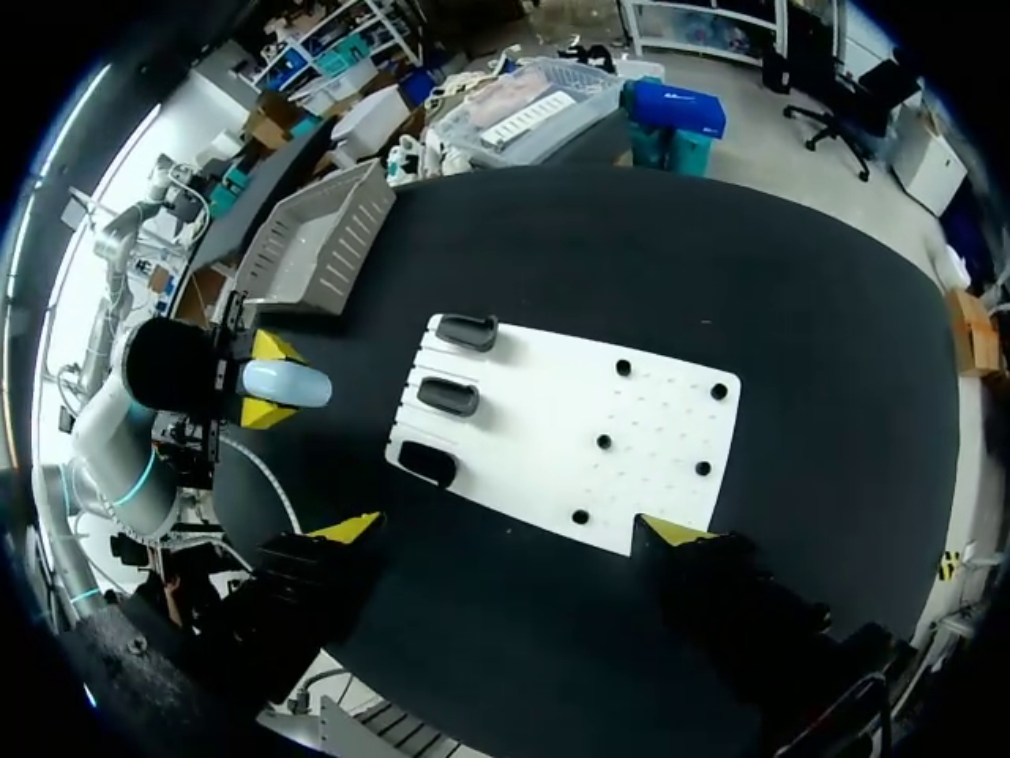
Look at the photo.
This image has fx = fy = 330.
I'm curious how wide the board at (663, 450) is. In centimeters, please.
Approximately 15.9 centimeters
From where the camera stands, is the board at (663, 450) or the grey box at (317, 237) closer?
The board
